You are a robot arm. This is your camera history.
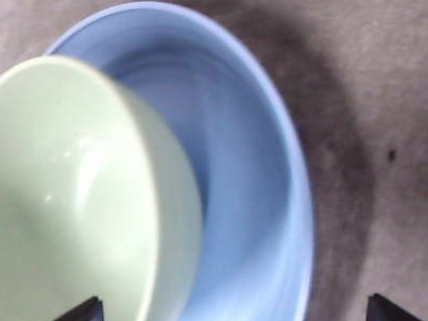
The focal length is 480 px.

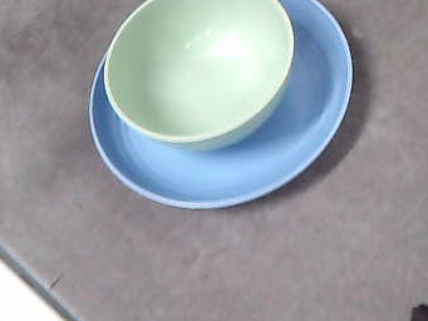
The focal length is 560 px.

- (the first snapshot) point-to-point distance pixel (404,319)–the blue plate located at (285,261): 8.2 cm.
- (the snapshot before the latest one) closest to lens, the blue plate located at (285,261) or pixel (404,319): Pixel (404,319).
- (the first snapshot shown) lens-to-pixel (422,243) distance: 16.1 cm.
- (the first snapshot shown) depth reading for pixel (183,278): 17.1 cm.
